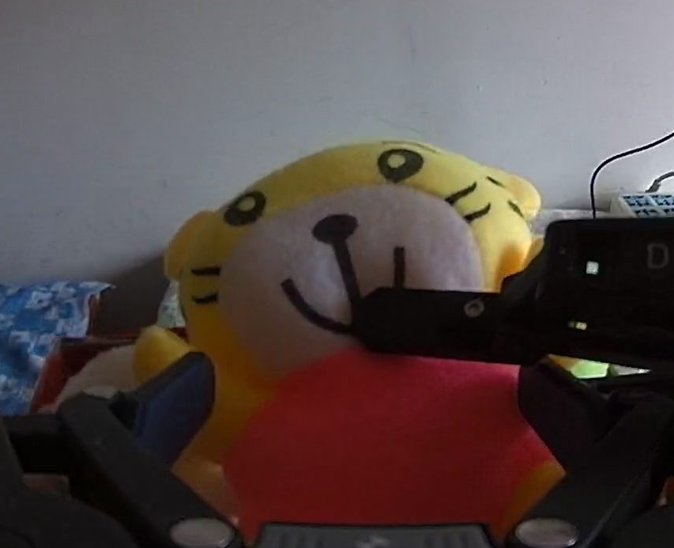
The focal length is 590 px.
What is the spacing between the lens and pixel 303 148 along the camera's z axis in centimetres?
66.3

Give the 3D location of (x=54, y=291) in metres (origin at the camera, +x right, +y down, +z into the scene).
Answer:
(-0.327, 0.025, 0.626)

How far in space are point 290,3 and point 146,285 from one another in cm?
39.0

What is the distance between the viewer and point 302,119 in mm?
647

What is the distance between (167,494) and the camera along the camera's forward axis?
72mm

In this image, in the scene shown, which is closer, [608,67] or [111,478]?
[111,478]

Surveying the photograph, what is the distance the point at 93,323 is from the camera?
60.5 centimetres

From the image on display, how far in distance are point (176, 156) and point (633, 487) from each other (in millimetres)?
653

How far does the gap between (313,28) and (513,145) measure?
0.905 ft

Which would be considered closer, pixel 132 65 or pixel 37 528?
pixel 37 528

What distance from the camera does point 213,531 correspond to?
0.06 m

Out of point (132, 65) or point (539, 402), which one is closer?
point (539, 402)

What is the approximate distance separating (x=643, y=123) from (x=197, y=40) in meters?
0.56

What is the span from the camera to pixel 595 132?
670mm

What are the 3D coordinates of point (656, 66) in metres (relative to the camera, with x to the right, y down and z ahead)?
(0.402, -0.257, 0.631)

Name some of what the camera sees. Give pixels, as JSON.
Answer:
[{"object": "power strip", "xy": [652, 203]}]

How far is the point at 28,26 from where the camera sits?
572 millimetres

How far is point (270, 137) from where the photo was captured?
0.66 metres
